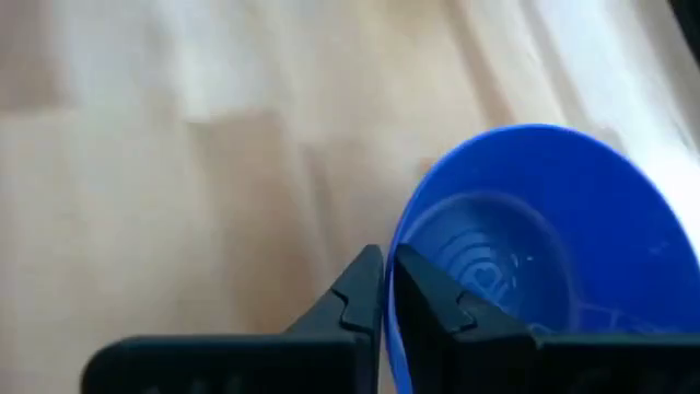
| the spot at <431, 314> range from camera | 6.6 cm. |
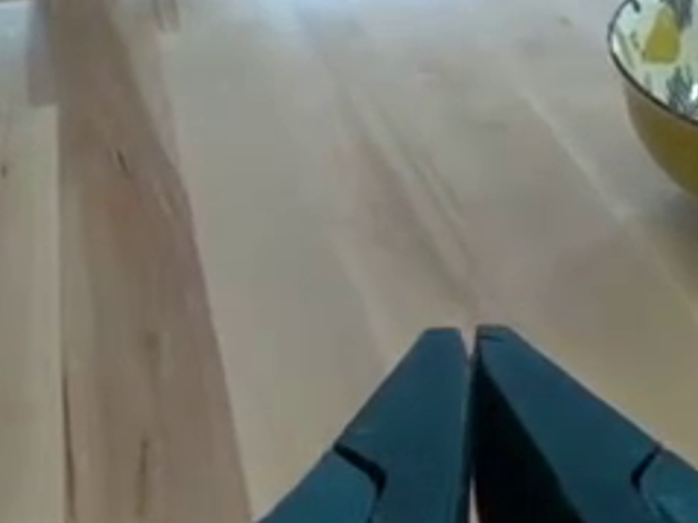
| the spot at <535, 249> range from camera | 30.3 cm. |
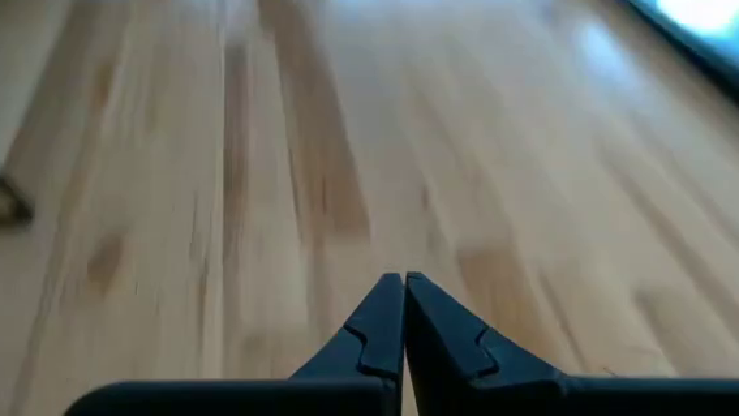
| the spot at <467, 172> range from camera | 29.2 cm. |
